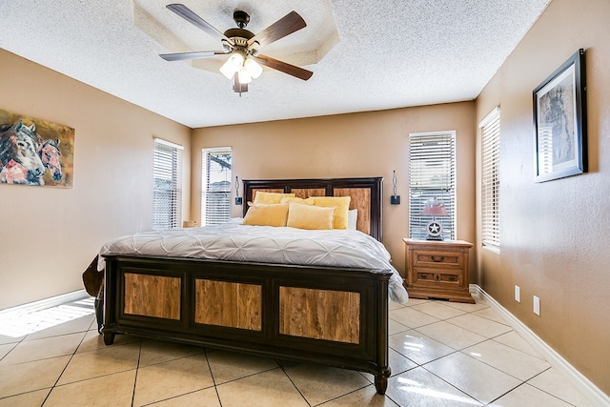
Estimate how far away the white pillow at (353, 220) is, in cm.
403.5
